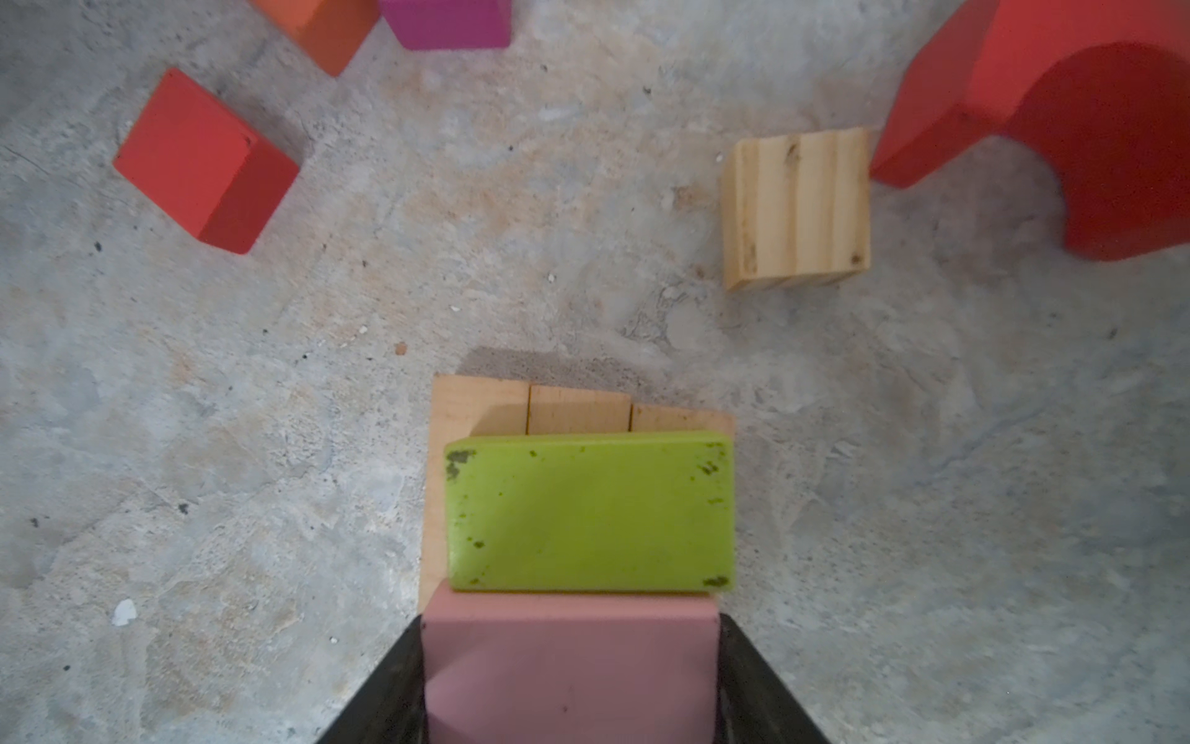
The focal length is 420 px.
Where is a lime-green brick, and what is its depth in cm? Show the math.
Location: (589, 512)
Edge pixels: (447, 511), (734, 511)
Size in the image = 734 − 447 = 287 px
Actual size ≈ 6.0 cm
Distance = focal length × actual size ÷ size in the image = 420 × 6.0 ÷ 287 = 8.8 cm
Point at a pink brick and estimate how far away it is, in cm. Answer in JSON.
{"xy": [571, 682], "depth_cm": 8.6}
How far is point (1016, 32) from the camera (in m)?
0.076
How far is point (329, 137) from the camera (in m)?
0.119
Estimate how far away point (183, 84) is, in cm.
10.6
